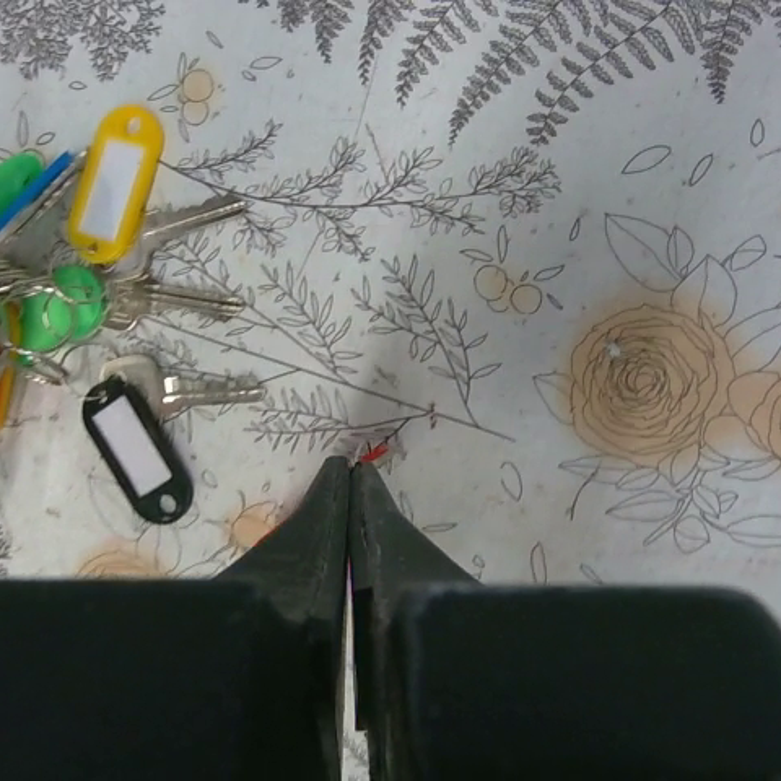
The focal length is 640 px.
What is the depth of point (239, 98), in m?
0.185
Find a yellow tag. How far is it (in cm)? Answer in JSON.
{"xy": [114, 186], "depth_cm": 19.2}
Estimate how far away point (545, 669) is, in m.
0.032
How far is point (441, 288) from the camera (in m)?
0.176
